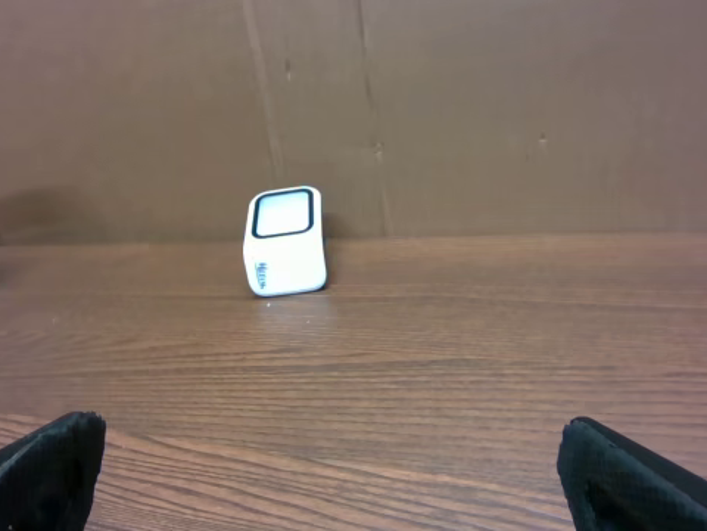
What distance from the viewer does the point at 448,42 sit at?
525 millimetres

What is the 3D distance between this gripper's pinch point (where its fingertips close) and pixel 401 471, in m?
0.238

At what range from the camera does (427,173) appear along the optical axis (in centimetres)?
59.9

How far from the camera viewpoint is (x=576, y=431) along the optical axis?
9.1cm

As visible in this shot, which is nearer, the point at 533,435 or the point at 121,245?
the point at 533,435

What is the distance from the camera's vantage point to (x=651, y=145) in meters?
0.518

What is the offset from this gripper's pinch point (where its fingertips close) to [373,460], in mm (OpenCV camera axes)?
(17, 96, 224)

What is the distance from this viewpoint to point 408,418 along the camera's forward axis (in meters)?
0.350

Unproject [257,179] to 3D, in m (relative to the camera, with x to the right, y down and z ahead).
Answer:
(-0.137, -0.122, 0.670)

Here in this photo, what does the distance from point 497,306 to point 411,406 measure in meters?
0.155

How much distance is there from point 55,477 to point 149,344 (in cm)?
44.0

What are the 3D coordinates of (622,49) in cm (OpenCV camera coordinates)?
(26.9, -21.6, 48.5)

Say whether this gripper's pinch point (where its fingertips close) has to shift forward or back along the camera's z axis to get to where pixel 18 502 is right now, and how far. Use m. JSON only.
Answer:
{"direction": "back", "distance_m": 0.025}

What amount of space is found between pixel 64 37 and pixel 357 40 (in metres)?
0.434

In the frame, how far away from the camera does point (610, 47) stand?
19.21 inches

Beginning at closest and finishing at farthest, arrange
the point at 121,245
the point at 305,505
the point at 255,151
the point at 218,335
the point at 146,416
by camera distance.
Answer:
1. the point at 305,505
2. the point at 146,416
3. the point at 218,335
4. the point at 255,151
5. the point at 121,245

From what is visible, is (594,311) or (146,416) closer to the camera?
(146,416)

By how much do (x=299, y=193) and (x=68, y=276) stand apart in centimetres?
38.3

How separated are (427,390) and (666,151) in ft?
1.242

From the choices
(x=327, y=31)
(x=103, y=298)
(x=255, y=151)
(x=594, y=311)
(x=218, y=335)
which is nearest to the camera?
(x=594, y=311)

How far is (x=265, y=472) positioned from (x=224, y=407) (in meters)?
0.082

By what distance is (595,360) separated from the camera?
1.241ft

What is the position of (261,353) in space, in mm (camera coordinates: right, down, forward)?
(-87, 82, 446)

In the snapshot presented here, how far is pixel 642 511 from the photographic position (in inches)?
2.85

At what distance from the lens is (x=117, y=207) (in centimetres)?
76.9

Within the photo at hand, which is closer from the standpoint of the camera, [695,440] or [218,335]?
[695,440]

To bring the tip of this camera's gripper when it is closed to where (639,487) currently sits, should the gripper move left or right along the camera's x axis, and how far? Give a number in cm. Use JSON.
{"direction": "right", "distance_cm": 4.7}
